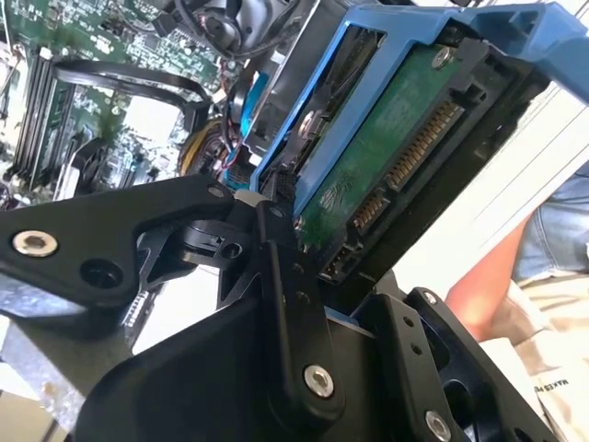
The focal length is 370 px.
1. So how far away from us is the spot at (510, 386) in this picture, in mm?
92 millimetres
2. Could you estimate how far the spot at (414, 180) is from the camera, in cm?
9.3 centimetres
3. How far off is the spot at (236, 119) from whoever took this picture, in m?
0.283 metres
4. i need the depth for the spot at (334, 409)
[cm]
6.1 centimetres
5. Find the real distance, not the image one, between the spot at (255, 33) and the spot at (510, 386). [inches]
13.5 inches
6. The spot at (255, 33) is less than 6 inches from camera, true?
No
